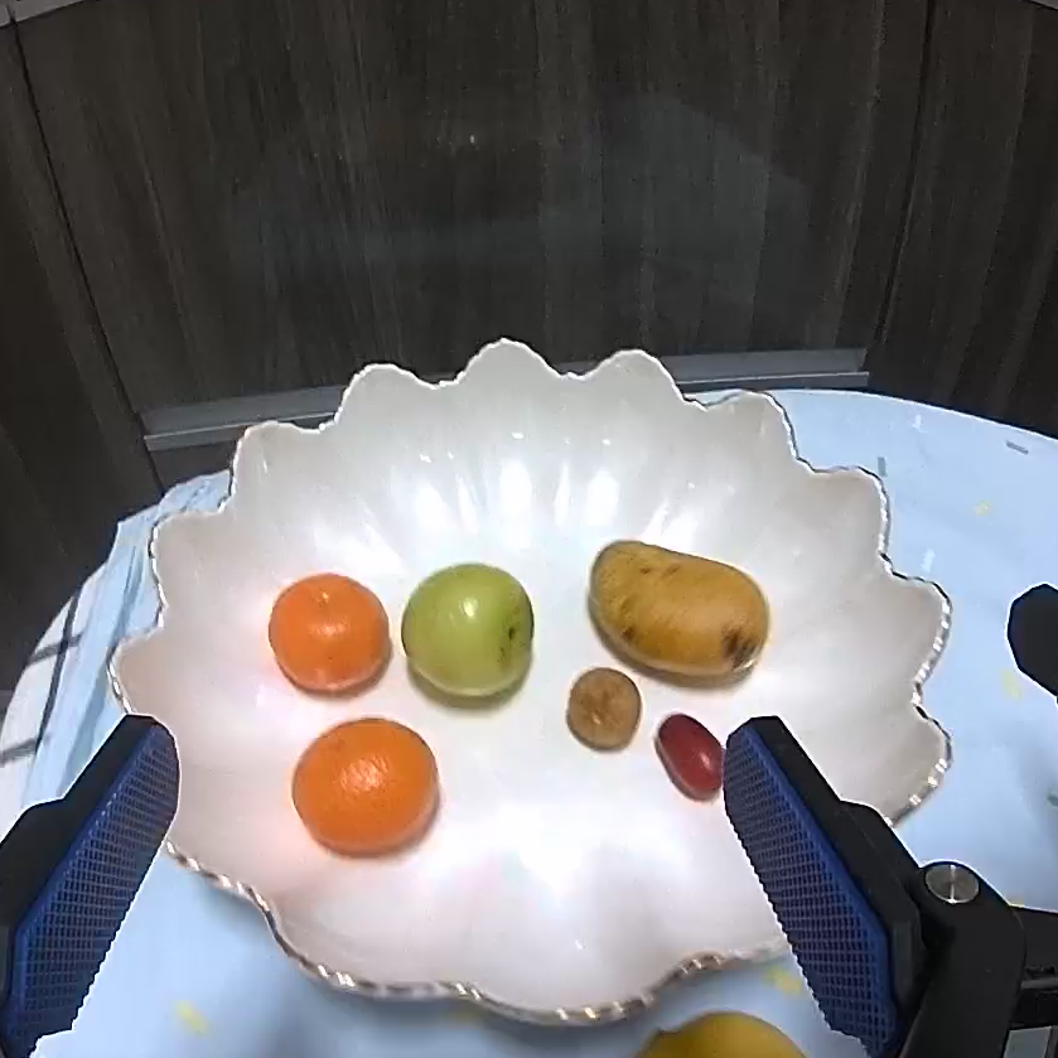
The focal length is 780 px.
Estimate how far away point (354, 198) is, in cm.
46.0
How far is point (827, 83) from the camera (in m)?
0.41
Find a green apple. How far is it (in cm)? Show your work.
Position in the image: (469, 623)
Opposite edges: (467, 564), (467, 697)
Size in the image = 697 − 564 = 133 px
Actual size ≈ 4.8 cm
Distance from the camera = focal length × actual size ÷ size in the image = 780 × 4.8 ÷ 133 = 28.2 cm
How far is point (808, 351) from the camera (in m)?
0.55
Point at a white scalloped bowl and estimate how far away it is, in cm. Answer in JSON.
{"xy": [568, 884], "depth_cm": 23.2}
